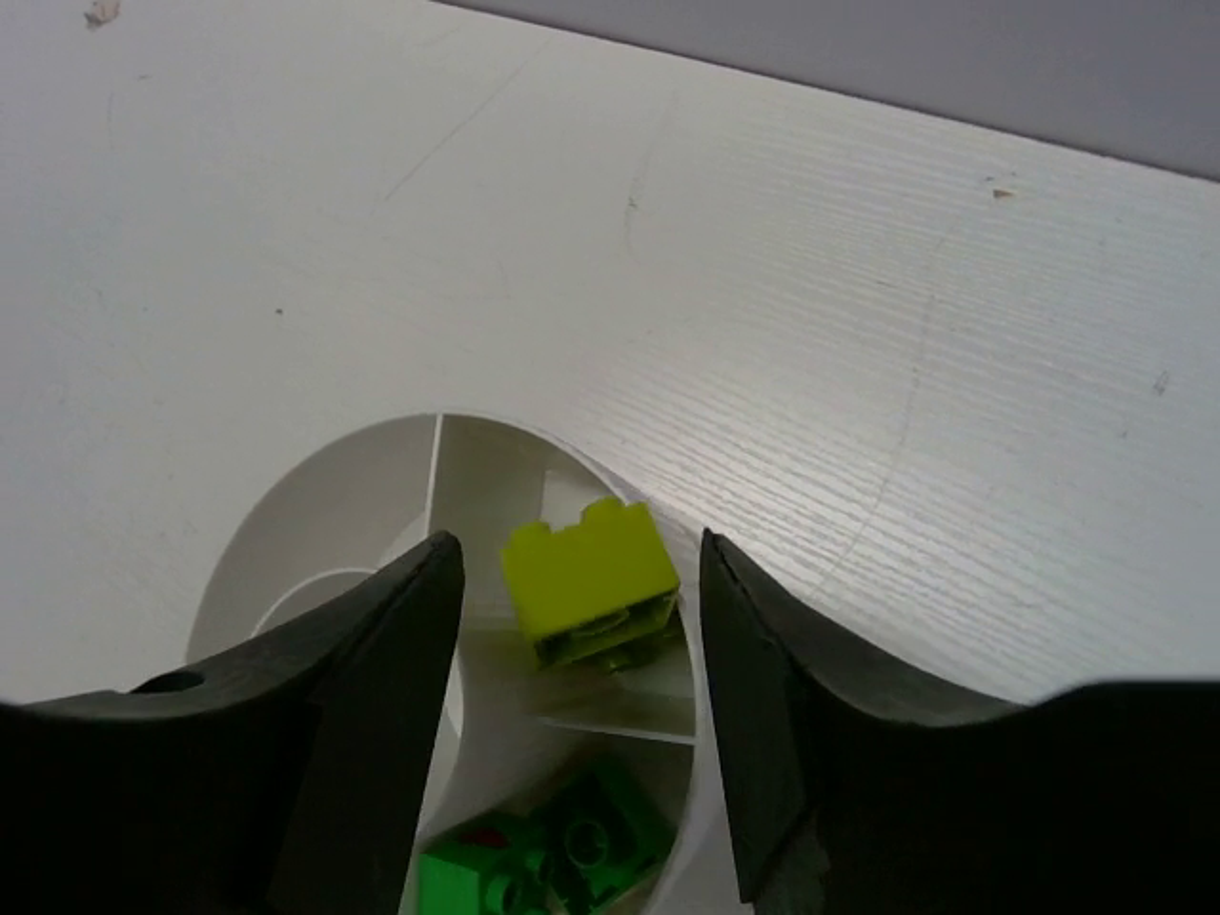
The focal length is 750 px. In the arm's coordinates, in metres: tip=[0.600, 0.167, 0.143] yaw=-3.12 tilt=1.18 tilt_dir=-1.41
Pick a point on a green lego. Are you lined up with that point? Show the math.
Green lego: at (591, 582)
Going straight down, the gripper lands at: (614, 566)
Offset right in the image ≈ -0.004 m
Offset up in the image ≈ -0.004 m
Image right, in the arm's axes = (cos(yaw), sin(yaw)) = (cos(-3.12), sin(-3.12)) = (-1.000, -0.022)
Image up, in the arm's axes = (-sin(yaw), cos(yaw)) = (0.022, -1.000)
Move = offset right × image right + offset up × image up = -0.004 × (-1.000, -0.022) + (-0.004) × (0.022, -1.000) = (0.004, 0.004) m
Goal = tip + move = (0.600, 0.167) + (0.004, 0.004) = (0.604, 0.171) m
Distance to move = √(0.004² + 0.004²) = 0.006 m
Lined up (within 0.02 m)? 0.006 < 0.02, so yes
